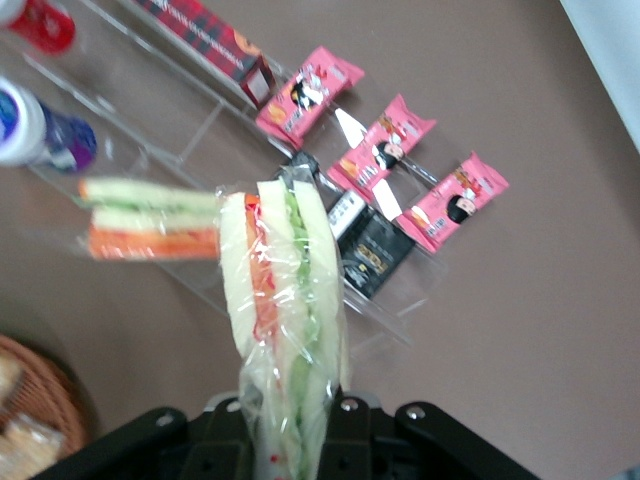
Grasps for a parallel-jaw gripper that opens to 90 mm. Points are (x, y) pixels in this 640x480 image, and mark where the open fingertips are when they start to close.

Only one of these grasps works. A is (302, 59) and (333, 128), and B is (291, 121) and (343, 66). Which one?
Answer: A

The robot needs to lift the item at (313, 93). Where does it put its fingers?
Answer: [[283, 82], [337, 117]]

